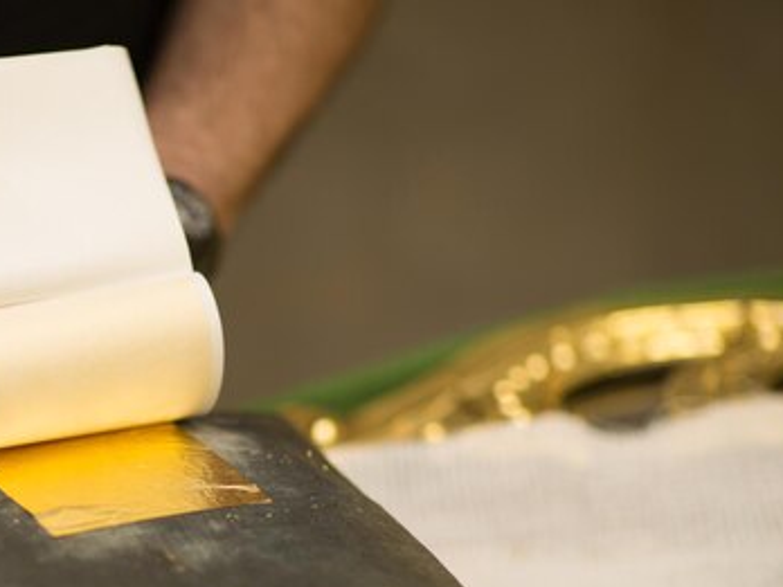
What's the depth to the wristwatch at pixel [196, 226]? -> 43.6 inches from the camera.
